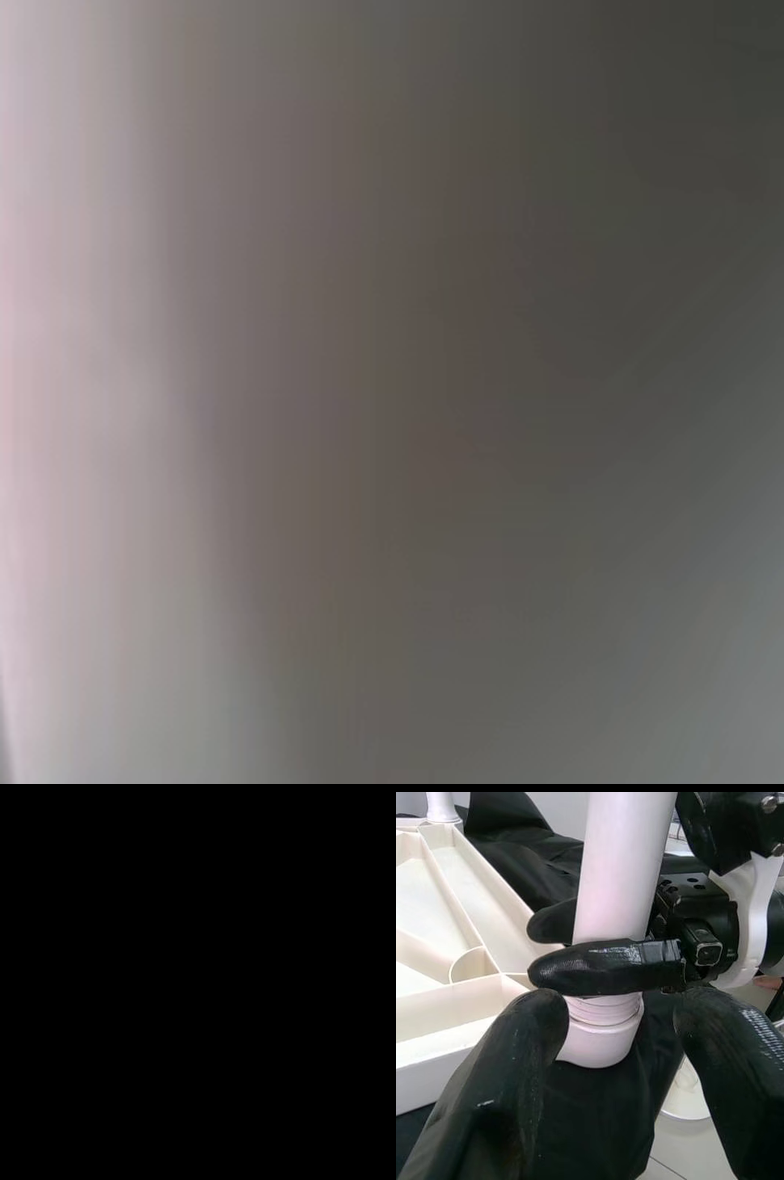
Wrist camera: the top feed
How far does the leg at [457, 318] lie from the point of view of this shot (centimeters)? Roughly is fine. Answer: 5 cm
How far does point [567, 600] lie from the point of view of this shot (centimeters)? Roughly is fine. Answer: 6 cm
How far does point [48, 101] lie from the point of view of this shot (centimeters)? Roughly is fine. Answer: 5 cm
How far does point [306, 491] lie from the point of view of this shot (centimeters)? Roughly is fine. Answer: 5 cm
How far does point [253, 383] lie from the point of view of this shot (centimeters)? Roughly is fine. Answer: 5 cm
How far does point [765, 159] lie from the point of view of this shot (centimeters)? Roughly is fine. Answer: 5 cm
